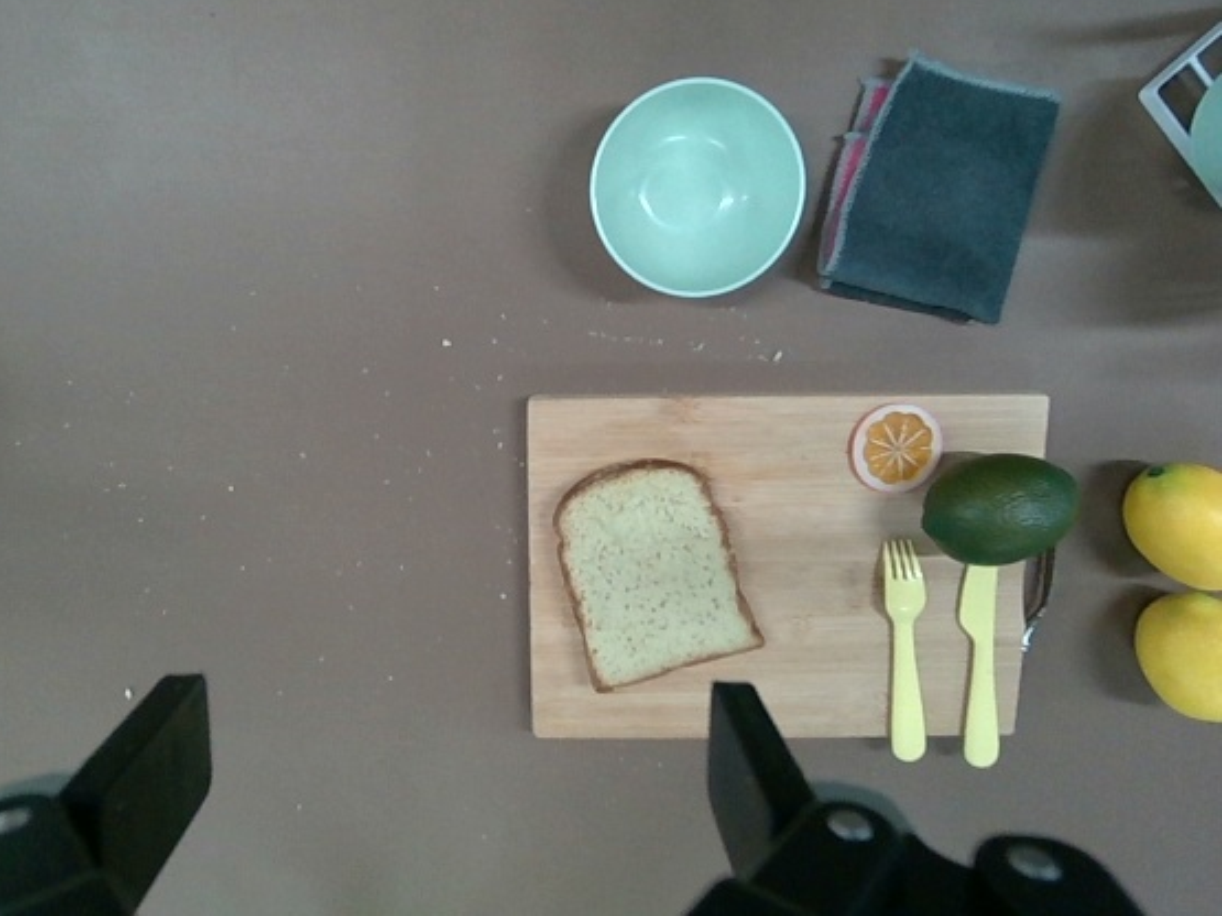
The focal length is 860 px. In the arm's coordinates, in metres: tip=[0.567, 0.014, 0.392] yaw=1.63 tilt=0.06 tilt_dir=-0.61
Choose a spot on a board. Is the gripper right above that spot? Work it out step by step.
Board: at (782, 564)
Going straight down, the gripper lands at: (521, 385)
Gap right in the image ≈ 0.170 m
Gap up in the image ≈ -0.118 m
Image right, in the arm's axes = (cos(yaw), sin(yaw)) = (cos(1.63), sin(1.63)) = (-0.059, 0.998)
Image up, in the arm's axes = (-sin(yaw), cos(yaw)) = (-0.998, -0.059)
Move = gap right × image right + gap up × image up = 0.170 × (-0.059, 0.998) + (-0.118) × (-0.998, -0.059) = (0.108, 0.177) m
New position = tip + move = (0.567, 0.014) + (0.108, 0.177) = (0.675, 0.191) m
Length of the move = √(0.108² + 0.177²) = 0.207 m
Lined up (within 0.02 m)? 0.207 ≥ 0.02, so no
